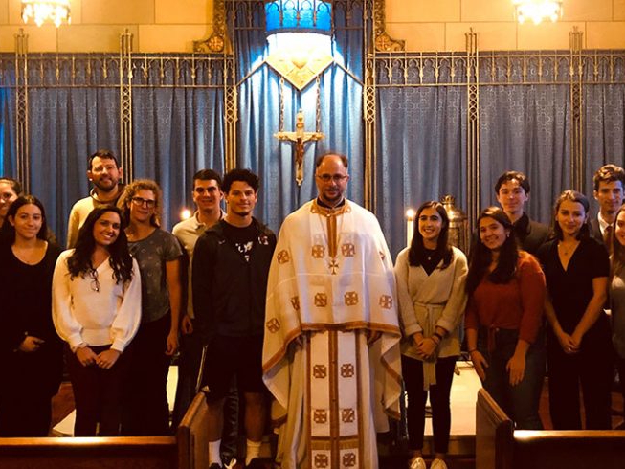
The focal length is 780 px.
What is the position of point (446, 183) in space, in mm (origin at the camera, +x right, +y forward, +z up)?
(1014, 5911, 387)

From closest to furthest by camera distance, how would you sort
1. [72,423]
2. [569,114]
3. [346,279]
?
[346,279], [72,423], [569,114]

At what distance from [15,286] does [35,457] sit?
1411mm

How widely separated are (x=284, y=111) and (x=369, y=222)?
9.33ft

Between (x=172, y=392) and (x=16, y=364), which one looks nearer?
(x=16, y=364)

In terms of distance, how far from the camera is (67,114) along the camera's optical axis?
231 inches

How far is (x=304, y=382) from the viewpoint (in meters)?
3.25

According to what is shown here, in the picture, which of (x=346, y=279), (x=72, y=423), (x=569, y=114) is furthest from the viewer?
(x=569, y=114)

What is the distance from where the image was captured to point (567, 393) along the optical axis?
3.31 meters

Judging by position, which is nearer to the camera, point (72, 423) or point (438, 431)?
point (438, 431)

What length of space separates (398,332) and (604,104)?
11.2ft

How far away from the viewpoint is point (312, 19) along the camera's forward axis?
17.9ft

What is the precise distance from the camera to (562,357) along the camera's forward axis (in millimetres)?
3284

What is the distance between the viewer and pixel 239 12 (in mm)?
5878

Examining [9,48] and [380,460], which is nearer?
[380,460]

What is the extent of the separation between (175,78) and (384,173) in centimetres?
172

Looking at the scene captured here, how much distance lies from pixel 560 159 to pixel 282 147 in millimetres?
2070

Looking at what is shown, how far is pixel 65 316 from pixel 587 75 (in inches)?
169

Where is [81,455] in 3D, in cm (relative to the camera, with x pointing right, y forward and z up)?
(-57, 196, -55)

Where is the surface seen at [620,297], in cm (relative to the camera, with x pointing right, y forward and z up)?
(123, 311, -25)

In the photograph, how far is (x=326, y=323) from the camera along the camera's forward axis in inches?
125

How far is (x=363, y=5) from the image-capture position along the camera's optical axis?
19.3 ft

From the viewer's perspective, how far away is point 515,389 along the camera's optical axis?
10.8 feet
